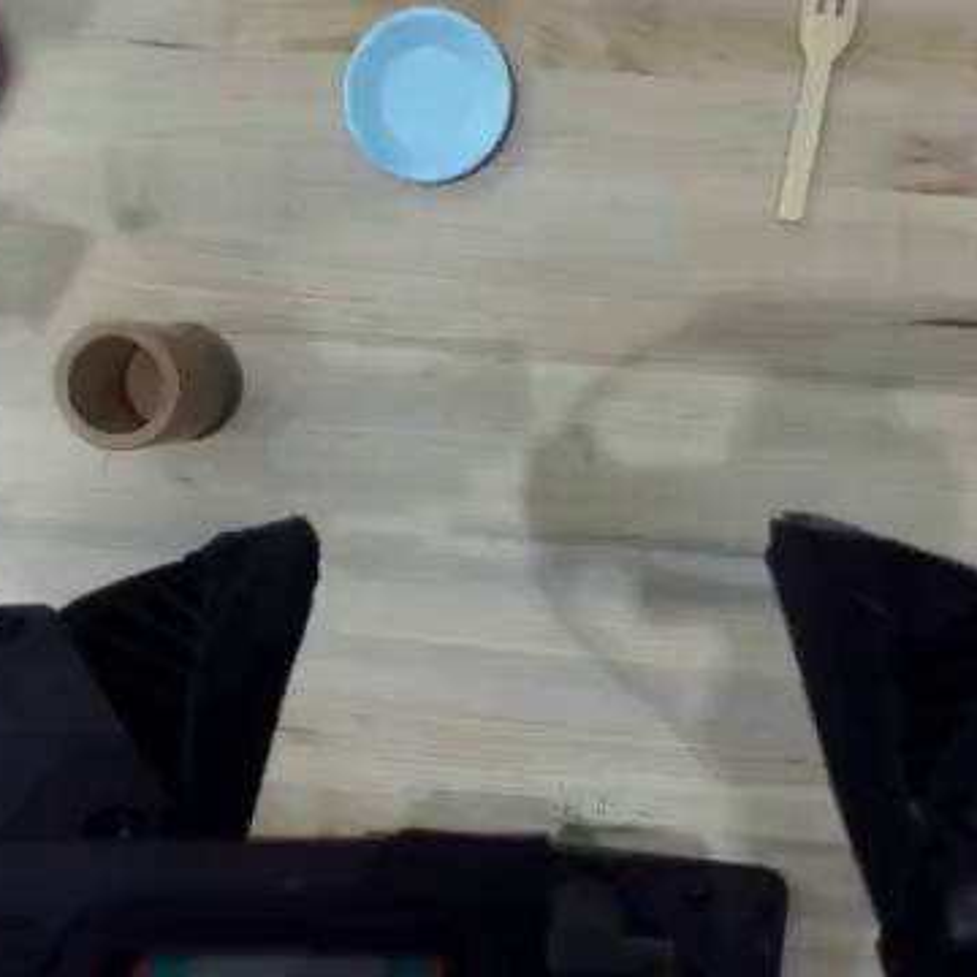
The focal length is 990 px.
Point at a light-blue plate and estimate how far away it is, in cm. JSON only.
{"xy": [430, 96], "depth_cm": 46.8}
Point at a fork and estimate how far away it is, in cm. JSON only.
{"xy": [823, 44], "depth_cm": 45.5}
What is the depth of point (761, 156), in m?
0.465
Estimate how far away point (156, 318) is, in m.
0.492
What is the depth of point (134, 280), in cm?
49.1
